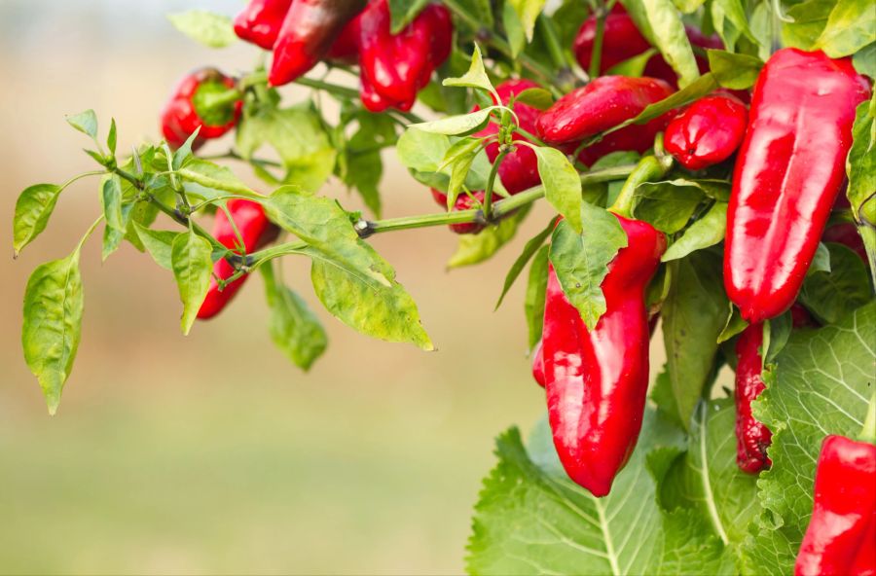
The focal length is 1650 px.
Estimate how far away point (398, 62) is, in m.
0.818
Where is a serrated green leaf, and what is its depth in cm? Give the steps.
Location: (53, 324)
Edge pixels: (49, 412), (58, 260)
Apparent size = sqrt((58 - 49)^2 + (412 - 260)^2) = 152 px
True size: about 6.3 cm
Distance from the camera = focal length * true size / apparent size = 1650 * 6.3 / 152 = 68.4 cm
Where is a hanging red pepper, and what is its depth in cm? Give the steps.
Location: (603, 354)
Edge pixels: (577, 483), (644, 159)
Apparent size = sqrt((644 - 577)^2 + (483 - 159)^2) = 331 px
True size: about 13.9 cm
Distance from the camera = focal length * true size / apparent size = 1650 * 13.9 / 331 = 69.3 cm
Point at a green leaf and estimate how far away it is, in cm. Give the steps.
Location: (694, 327)
Edge pixels: (682, 420), (702, 251)
Apparent size = sqrt((702 - 682)^2 + (420 - 251)^2) = 170 px
True size: about 7.8 cm
Distance from the camera = focal length * true size / apparent size = 1650 * 7.8 / 170 = 75.7 cm
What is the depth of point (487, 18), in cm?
85.1
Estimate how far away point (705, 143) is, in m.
0.704
